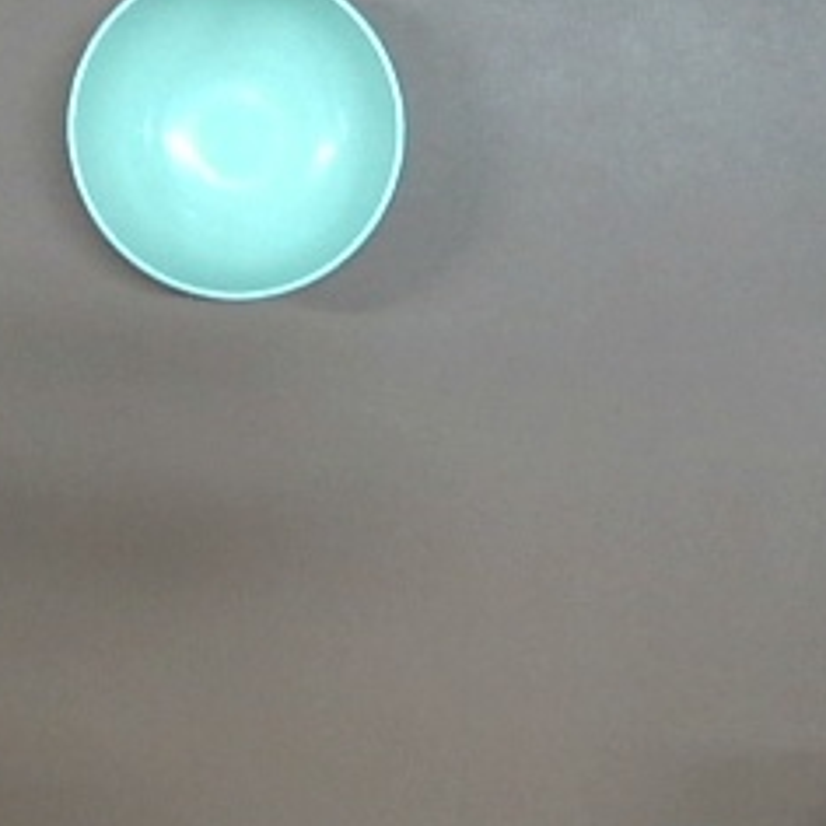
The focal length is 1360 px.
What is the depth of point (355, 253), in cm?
60.8
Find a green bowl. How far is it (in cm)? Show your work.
Location: (236, 110)
Edge pixels: (116, 9), (356, 249)
Apparent size = √((356 - 116)² + (249 - 9)²) = 339 px
True size ≈ 14.0 cm
Distance = focal length · true size / apparent size = 1360 · 14.0 / 339 = 56.2 cm
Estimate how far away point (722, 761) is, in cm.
63.9
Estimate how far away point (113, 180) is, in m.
0.579
